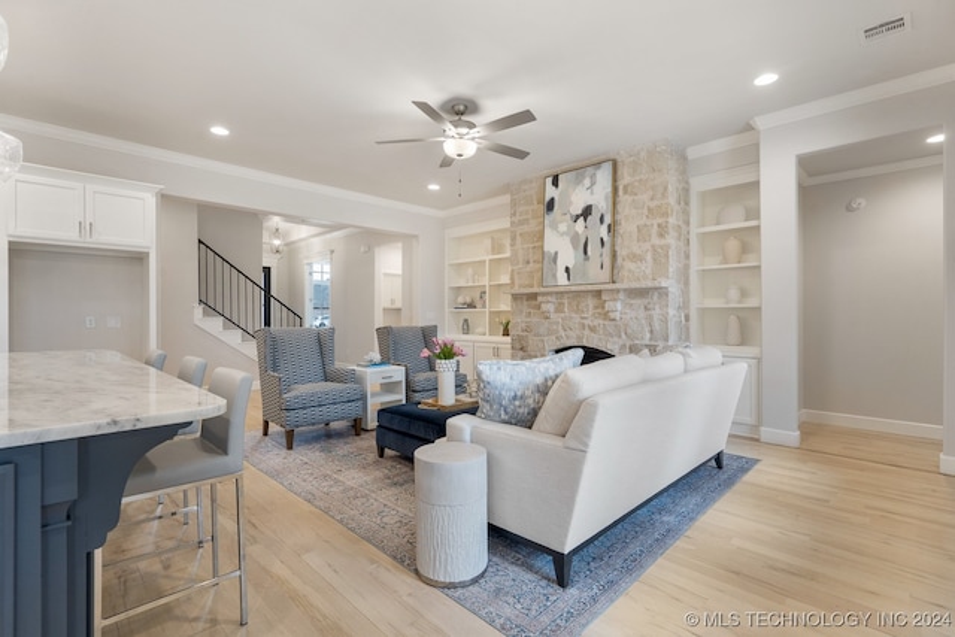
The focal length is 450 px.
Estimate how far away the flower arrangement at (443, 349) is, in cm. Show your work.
Endpoints: (420, 352), (465, 354)
True size ≈ 35.9 cm
Size in pixels = √((465 - 420)² + (354 - 352)²) = 45 px
Distance = focal length × true size / size in pixels = 450 × 35.9 / 45 = 359.0 cm
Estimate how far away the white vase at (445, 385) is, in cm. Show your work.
Endpoints: (446, 359), (446, 406)
True size ≈ 35.9 cm
Size in pixels = 406 - 359 = 47 px
Distance = focal length × true size / size in pixels = 450 × 35.9 / 47 = 343.7 cm
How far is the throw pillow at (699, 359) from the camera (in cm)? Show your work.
Endpoints: (683, 360), (722, 353)
True size ≈ 25.7 cm
Size in pixels = √((722 - 683)² + (360 - 353)²) = 40 px
Distance = focal length × true size / size in pixels = 450 × 25.7 / 40 = 289.1 cm
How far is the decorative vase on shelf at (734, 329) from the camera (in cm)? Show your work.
Endpoints: (734, 314), (734, 346)
True size ≈ 31.9 cm
Size in pixels = 346 - 314 = 32 px
Distance = focal length × true size / size in pixels = 450 × 31.9 / 32 = 448.6 cm
